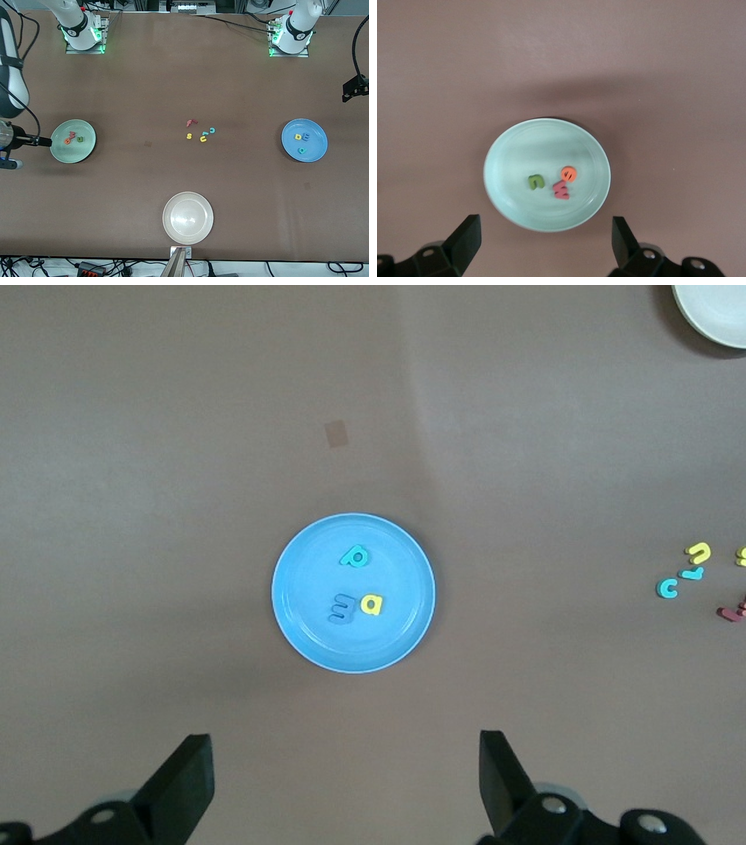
Camera-to-blue plate @ (x=308, y=630) range?
Answer: 567 mm.
Please report the distance between the lens and the spot at pixel (x=603, y=423).
Answer: 541 mm.
Report the depth value at the spot at pixel (x=660, y=487).
Answer: 552 mm.
Give the depth of the spot at pixel (x=555, y=517) relative to the camera.
Answer: 558 mm.
How far into the scene is the spot at pixel (x=615, y=645), counting from the camera?
Answer: 582 mm.
how far away is the spot at pixel (x=38, y=718) from the camera in this shot
Answer: 595 mm.
How far off is the spot at pixel (x=200, y=323) from whoever took this picture?
Answer: 524 mm.
How far is the spot at pixel (x=176, y=423) from me, looking through this camera?
Answer: 540 mm.
